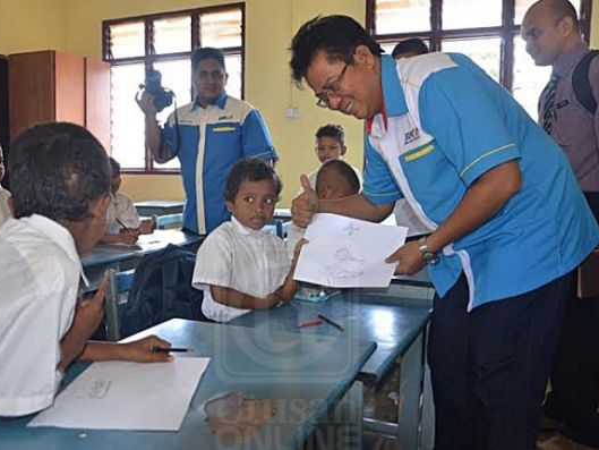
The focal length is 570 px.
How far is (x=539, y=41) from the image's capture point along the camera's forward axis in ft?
6.98

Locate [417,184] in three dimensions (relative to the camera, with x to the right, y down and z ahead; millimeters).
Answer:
(272, -94, 1324)

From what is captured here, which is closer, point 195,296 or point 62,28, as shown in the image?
point 195,296

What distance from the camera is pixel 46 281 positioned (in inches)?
31.0

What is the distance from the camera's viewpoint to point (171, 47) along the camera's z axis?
6.48 metres

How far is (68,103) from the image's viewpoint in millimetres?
5980

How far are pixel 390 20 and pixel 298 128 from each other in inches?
53.8

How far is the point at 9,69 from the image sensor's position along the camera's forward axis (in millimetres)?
6012

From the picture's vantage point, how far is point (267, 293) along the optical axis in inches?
71.2

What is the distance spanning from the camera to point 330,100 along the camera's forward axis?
130cm

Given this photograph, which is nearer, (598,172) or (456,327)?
(456,327)

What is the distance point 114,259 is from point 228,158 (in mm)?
864

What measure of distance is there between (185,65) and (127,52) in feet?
2.67

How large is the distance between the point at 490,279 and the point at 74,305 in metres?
0.85

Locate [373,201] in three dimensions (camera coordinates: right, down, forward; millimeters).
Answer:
(222, -72, 1726)

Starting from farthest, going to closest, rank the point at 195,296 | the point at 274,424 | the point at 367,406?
the point at 367,406
the point at 195,296
the point at 274,424

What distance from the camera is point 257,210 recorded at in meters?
1.84

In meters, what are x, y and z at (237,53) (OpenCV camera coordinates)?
(-0.67, -1.85, 6.15)

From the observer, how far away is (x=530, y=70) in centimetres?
515

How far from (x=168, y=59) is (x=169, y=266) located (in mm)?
5312

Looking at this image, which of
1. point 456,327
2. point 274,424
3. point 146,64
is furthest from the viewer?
point 146,64

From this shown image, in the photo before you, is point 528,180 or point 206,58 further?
point 206,58

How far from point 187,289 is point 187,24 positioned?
5306 mm
